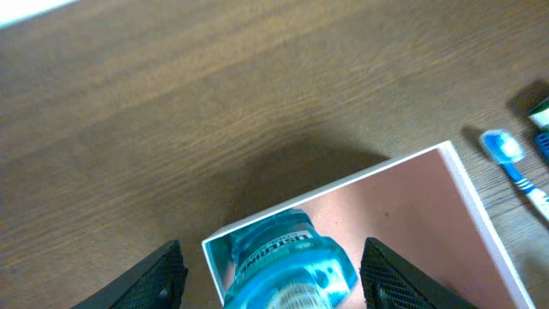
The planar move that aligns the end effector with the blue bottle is 1cm right and 4cm down.
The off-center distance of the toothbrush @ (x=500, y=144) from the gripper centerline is 23cm right.
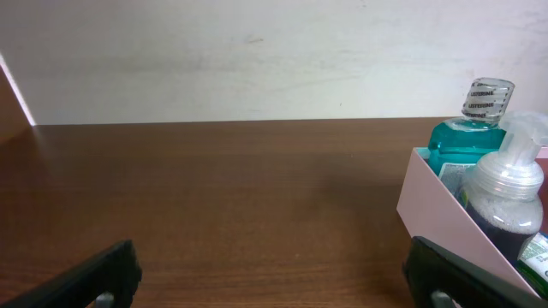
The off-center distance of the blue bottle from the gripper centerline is 19cm right.
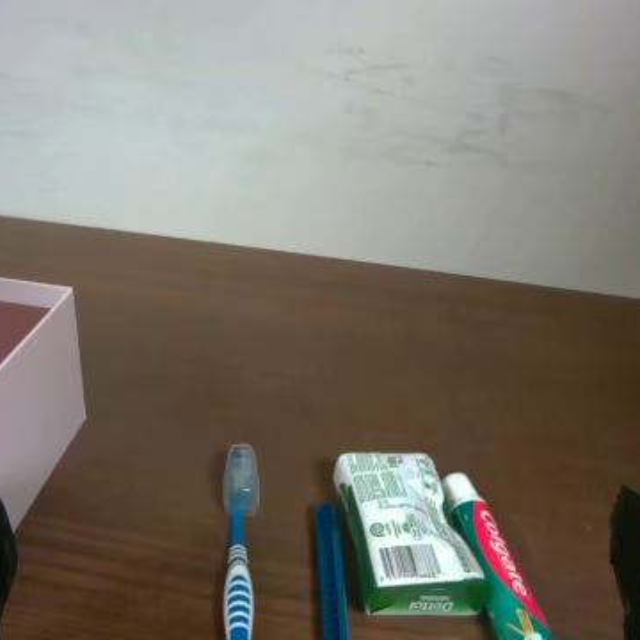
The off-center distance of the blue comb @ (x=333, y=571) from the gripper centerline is 2cm right.
